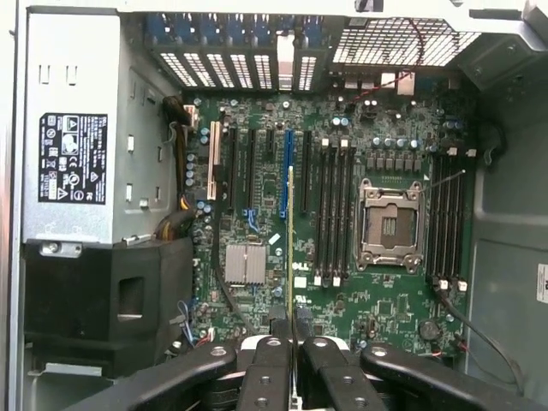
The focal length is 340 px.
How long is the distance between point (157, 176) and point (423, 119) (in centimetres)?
28.8

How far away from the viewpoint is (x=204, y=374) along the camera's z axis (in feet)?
0.29

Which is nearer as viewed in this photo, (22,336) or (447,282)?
(22,336)

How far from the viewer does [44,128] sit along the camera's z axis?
0.24m

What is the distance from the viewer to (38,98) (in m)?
0.24

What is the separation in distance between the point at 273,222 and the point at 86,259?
0.642 feet

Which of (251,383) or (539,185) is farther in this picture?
(539,185)

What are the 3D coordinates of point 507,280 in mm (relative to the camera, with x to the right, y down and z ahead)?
(219, 66, 312)

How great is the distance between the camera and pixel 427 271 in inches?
14.55

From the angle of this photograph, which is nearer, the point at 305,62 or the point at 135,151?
the point at 135,151

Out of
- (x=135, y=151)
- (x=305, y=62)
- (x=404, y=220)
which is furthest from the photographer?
(x=404, y=220)

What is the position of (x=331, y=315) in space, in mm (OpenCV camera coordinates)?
(66, 119, 379)

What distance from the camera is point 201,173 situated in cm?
38.0

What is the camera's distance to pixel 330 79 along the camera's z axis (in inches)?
14.15

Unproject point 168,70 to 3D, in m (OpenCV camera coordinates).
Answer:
(-0.100, -0.133, 0.321)

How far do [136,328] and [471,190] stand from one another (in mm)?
361

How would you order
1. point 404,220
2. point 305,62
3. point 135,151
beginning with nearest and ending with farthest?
point 135,151, point 305,62, point 404,220

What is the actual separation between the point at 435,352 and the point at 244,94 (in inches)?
14.18

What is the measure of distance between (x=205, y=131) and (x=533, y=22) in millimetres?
294

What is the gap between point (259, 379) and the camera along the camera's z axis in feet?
0.27

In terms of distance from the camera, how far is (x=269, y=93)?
1.236 ft

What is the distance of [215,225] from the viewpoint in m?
0.38

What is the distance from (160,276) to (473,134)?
1.159ft
